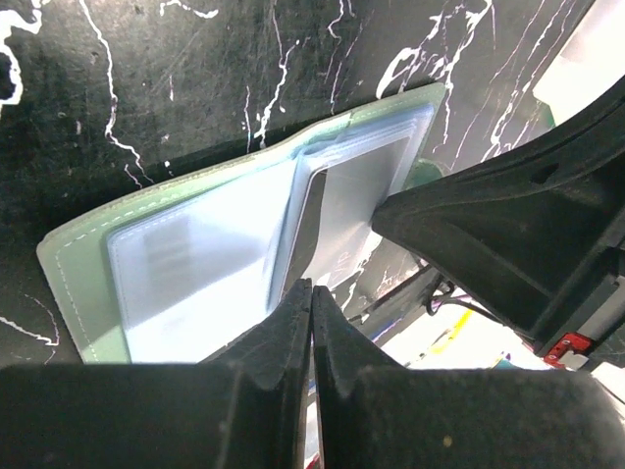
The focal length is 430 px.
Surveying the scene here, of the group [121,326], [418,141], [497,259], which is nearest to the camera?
[121,326]

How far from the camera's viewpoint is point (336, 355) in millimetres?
81

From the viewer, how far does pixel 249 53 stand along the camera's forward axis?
103 millimetres

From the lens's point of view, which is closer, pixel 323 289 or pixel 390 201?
pixel 323 289

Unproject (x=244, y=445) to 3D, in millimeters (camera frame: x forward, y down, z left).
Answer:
(38, 19, 6)

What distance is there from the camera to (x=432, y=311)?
493 millimetres

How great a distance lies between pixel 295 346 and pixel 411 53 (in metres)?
0.115

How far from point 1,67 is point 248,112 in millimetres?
57

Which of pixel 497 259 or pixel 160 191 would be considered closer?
pixel 160 191

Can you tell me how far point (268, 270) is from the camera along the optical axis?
168 mm

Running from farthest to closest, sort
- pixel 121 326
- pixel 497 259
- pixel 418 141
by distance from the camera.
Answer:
pixel 418 141 > pixel 497 259 > pixel 121 326

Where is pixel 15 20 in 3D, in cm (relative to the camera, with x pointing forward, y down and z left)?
(6.8, -3.4, 4.8)

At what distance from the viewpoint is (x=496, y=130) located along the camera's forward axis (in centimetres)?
27.2

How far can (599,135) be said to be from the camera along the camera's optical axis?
4.73 inches

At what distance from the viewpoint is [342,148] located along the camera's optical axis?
0.150 meters

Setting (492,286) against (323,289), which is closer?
(323,289)

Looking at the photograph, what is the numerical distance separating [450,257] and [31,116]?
0.152 meters

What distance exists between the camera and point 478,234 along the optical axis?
16.4 cm

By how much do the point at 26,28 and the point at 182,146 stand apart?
42 millimetres

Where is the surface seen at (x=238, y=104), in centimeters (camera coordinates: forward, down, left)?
(11.1, -3.4, 1.9)

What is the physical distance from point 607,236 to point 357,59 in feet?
0.300

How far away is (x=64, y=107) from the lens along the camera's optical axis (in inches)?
3.23

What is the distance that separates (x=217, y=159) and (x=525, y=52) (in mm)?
188
